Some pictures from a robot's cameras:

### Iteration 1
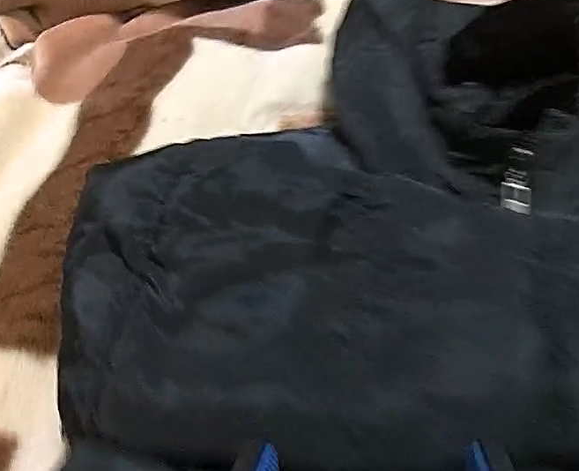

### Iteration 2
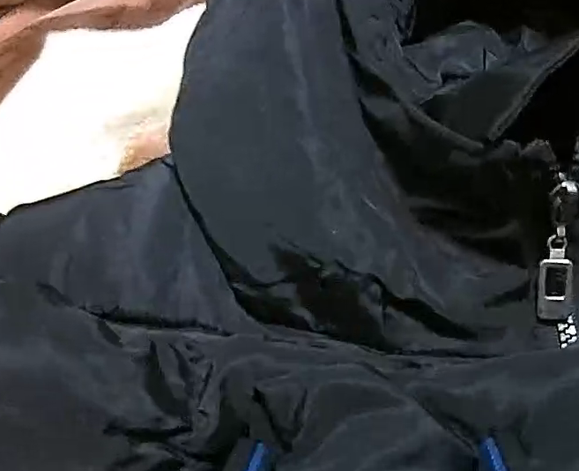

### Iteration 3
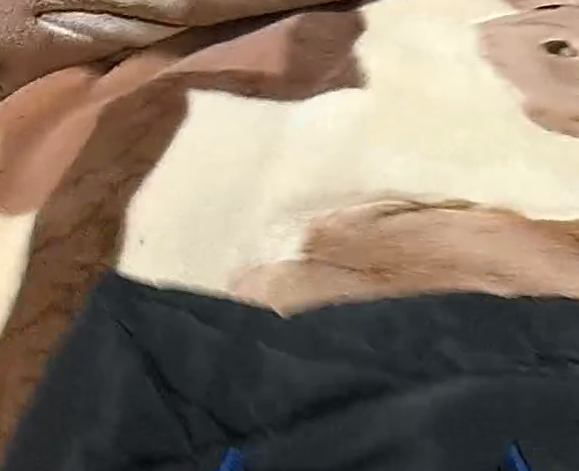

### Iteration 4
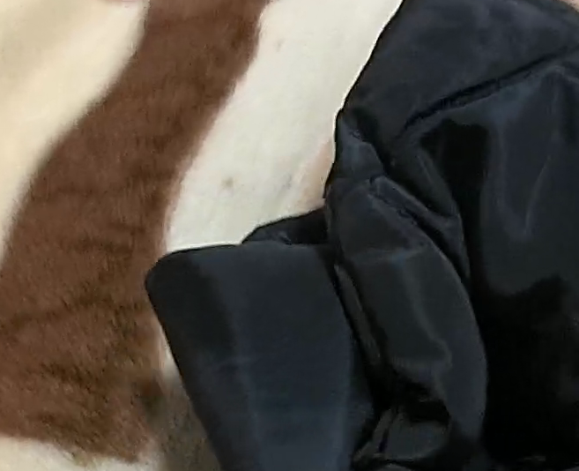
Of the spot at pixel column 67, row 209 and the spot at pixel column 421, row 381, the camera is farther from the spot at pixel column 67, row 209.
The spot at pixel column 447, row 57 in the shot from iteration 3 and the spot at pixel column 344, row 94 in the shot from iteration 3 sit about 11.9cm from each other.
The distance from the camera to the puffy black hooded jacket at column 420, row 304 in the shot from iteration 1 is 22.5cm.
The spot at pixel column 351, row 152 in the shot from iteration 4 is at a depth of 12.9cm.
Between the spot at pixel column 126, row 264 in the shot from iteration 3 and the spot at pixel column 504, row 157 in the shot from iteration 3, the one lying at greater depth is the spot at pixel column 504, row 157 in the shot from iteration 3.
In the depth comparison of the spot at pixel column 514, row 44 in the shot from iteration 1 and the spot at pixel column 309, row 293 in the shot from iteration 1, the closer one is the spot at pixel column 309, row 293 in the shot from iteration 1.
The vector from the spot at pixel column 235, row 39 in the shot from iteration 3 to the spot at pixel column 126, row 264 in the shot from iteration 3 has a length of 24.8cm.
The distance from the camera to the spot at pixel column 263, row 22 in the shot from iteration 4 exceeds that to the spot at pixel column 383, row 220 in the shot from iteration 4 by 15.3cm.
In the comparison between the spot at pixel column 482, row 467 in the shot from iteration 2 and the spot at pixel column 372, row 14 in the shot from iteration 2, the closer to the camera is the spot at pixel column 482, row 467 in the shot from iteration 2.
